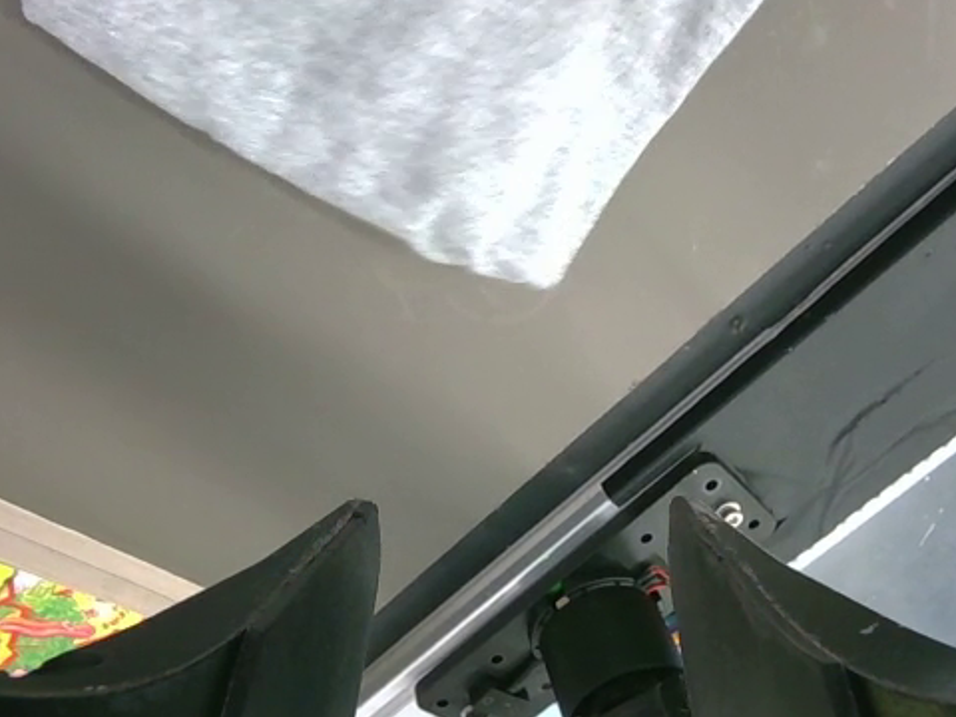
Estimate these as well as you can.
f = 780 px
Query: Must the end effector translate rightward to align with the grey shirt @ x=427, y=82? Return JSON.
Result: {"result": false}
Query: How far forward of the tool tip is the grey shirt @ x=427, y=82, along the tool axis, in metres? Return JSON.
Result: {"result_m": 0.154}
